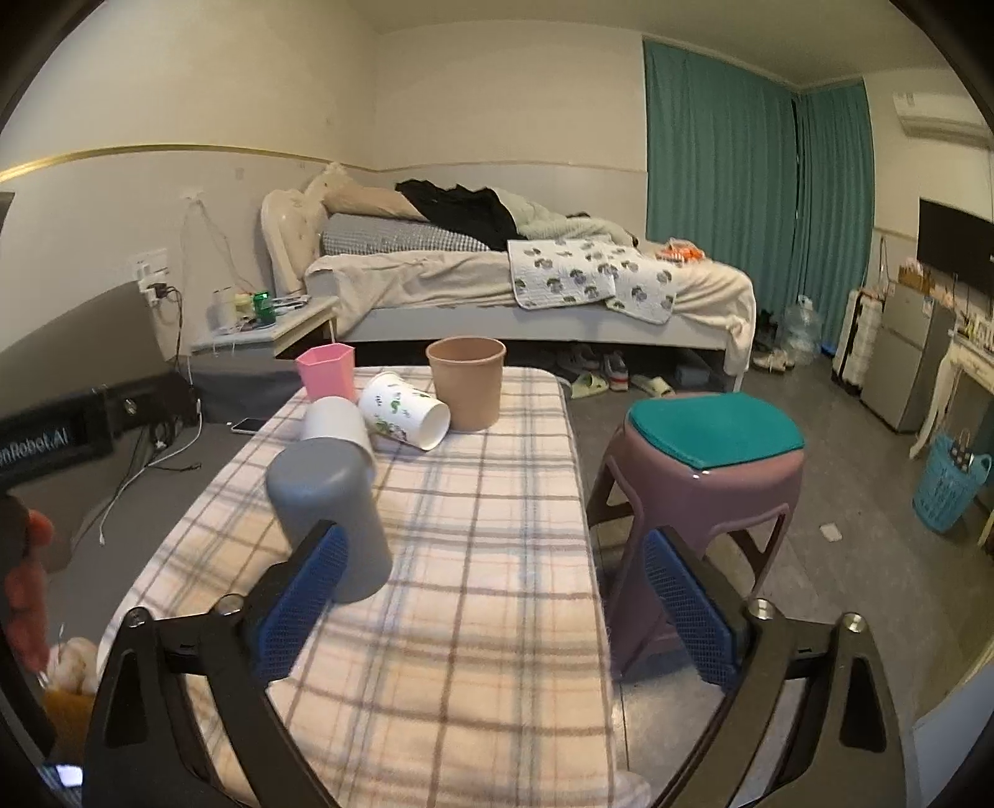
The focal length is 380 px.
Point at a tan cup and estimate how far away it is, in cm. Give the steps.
Pixel: (467, 366)
Edges: (434, 384), (501, 384)
Apparent span = 501 - 434 = 67 px
Physical span ≈ 7.2 cm
Depth = focal length · physical span / apparent span = 380 · 7.2 / 67 = 40.8 cm
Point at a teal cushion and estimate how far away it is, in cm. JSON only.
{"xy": [733, 427], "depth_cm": 50.8}
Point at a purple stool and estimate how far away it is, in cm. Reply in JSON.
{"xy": [702, 506], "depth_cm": 43.4}
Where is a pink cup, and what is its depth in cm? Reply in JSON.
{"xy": [326, 368], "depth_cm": 38.5}
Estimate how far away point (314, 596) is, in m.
0.083
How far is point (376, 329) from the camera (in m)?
1.494
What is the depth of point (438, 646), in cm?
20.7
